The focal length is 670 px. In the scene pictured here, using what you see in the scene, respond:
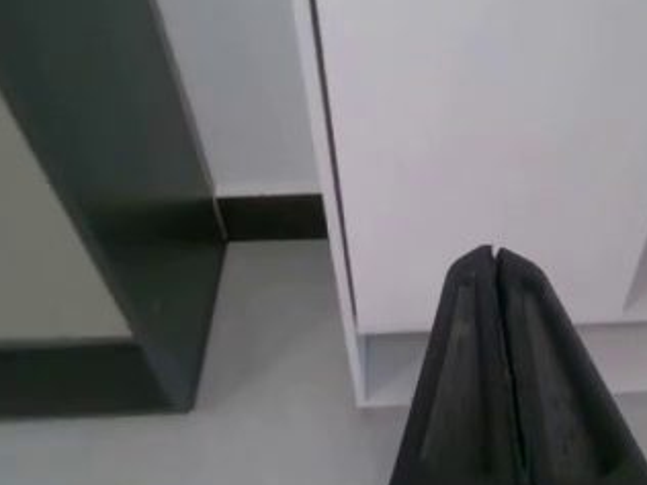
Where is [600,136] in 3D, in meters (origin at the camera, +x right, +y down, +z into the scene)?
(0.175, -0.068, 0.408)

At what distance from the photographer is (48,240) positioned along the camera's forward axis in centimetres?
49.1

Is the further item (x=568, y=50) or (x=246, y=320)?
(x=246, y=320)

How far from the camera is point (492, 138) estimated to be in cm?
41.5

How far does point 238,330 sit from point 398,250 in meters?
0.288

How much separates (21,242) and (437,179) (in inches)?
11.25

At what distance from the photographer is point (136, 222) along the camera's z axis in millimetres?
562

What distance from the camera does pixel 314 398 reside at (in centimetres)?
65.8

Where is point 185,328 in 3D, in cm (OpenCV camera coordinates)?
(-12.9, 8.3, 65.7)

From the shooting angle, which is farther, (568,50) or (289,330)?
(289,330)

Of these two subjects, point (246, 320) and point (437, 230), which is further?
point (246, 320)

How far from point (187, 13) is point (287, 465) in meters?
0.416

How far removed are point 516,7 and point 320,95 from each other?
121mm

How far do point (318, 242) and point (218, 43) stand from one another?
0.248 metres

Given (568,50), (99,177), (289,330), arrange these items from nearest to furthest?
1. (568,50)
2. (99,177)
3. (289,330)

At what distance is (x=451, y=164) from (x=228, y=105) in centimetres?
33.0

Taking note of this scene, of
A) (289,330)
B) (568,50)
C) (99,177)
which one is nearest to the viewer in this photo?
(568,50)

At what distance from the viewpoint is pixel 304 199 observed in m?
0.768

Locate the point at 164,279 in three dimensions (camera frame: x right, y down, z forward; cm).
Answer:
(-13.6, 3.4, 61.3)

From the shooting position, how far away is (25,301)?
0.537 m

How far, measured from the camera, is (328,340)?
2.306ft

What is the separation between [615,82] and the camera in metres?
0.382

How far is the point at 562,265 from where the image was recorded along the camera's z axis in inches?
19.34
